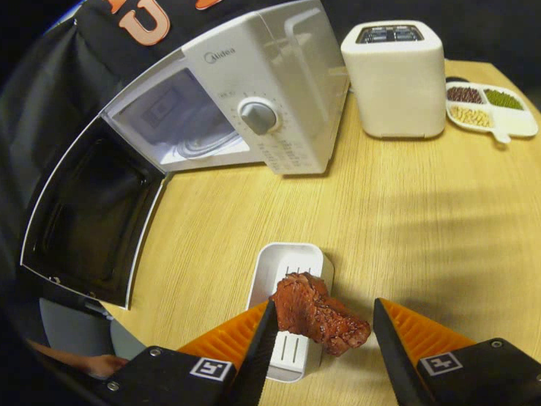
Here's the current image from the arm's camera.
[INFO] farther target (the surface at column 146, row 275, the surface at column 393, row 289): the surface at column 146, row 275
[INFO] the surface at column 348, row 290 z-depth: 23.1 cm
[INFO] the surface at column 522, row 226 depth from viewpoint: 15.4 cm
